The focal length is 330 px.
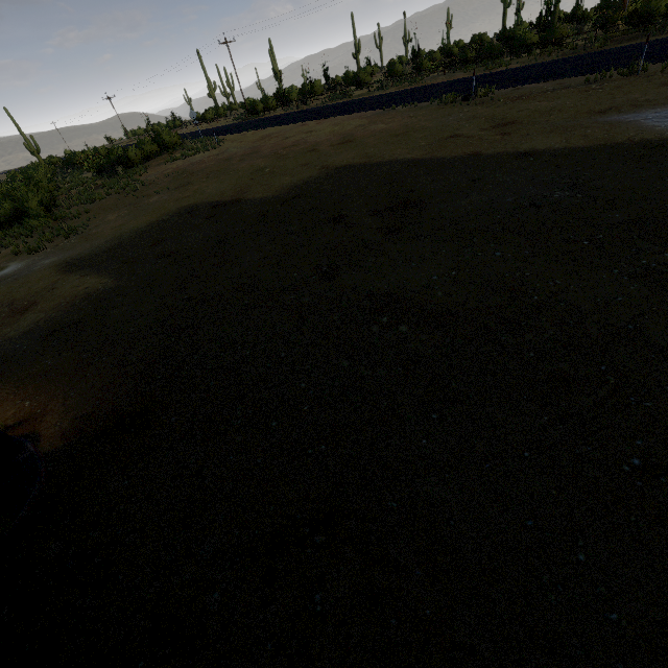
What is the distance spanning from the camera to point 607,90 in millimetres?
11859

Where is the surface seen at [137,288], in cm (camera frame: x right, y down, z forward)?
(-465, -107, 790)

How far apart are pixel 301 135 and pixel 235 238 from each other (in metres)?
15.3

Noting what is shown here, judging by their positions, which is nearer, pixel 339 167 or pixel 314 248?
pixel 314 248

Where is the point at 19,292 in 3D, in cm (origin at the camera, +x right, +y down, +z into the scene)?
(-916, -120, 972)

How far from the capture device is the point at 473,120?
525 inches

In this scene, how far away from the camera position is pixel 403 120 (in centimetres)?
1662

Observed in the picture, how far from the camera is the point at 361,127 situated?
58.6ft

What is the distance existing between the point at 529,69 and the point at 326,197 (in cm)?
1925

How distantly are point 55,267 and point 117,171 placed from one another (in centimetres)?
2115

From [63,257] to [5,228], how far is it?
44.3 feet

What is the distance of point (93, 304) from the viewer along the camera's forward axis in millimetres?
7695

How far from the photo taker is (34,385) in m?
5.50

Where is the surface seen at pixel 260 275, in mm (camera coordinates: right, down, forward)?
(-1530, -1226, 6945)

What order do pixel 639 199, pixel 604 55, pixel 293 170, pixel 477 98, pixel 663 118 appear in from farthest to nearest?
1. pixel 604 55
2. pixel 477 98
3. pixel 293 170
4. pixel 663 118
5. pixel 639 199

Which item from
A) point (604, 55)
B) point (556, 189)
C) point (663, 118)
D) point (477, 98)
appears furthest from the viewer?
point (604, 55)

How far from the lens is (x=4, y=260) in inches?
552

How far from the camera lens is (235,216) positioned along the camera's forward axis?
10.8 meters

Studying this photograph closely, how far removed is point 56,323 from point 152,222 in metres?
6.75

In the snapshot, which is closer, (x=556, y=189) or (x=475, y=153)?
(x=556, y=189)

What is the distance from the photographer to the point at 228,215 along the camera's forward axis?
11.1 m

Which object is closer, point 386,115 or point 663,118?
point 663,118

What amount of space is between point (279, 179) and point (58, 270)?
819 cm
